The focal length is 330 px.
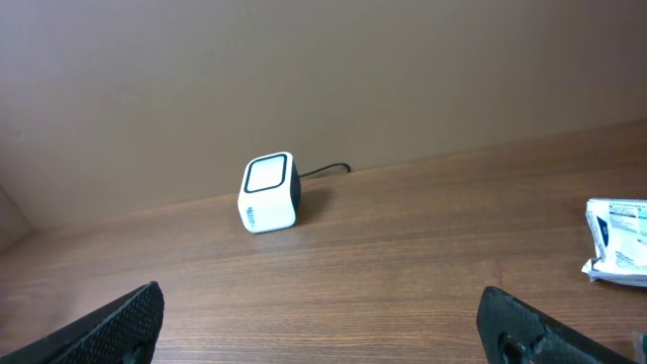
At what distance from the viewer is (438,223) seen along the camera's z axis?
1.402 ft

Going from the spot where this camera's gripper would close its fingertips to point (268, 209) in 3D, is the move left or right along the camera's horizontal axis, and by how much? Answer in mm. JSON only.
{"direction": "left", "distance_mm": 80}

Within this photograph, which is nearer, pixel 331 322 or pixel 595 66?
pixel 331 322

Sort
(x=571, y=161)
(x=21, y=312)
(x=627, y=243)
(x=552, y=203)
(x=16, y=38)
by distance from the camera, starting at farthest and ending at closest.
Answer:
(x=16, y=38), (x=21, y=312), (x=571, y=161), (x=552, y=203), (x=627, y=243)

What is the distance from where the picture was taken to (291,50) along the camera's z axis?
1.831 feet

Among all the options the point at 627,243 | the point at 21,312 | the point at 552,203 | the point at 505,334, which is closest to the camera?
the point at 505,334

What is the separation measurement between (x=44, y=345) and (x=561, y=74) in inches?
25.40

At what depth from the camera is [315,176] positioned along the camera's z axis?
66.8cm

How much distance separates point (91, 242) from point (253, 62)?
521mm

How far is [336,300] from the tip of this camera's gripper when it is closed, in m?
0.280

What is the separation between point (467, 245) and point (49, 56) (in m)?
0.823

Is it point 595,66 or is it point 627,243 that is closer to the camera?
point 627,243

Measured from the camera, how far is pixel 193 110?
0.646m

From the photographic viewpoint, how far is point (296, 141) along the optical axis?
63.8 centimetres

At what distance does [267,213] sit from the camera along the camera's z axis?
511 millimetres

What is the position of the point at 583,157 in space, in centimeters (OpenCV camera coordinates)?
(37.9, -3.4, 46.7)

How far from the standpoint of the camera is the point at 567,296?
284mm

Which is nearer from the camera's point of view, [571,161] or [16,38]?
[571,161]

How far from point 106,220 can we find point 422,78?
77.7 centimetres

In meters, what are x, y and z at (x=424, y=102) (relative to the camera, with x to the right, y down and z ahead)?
(0.177, -0.134, 0.561)

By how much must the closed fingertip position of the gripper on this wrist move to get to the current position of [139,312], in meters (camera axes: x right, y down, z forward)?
(-0.046, -0.002, -0.013)

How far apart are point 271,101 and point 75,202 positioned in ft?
2.003

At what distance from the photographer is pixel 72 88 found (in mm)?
671

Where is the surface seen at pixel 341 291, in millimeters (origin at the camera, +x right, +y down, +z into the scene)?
(23, 124, 368)

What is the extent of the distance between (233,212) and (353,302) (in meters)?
0.354

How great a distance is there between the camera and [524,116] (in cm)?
54.3

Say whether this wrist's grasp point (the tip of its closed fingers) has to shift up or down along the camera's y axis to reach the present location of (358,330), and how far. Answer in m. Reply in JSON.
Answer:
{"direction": "down", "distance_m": 0.109}
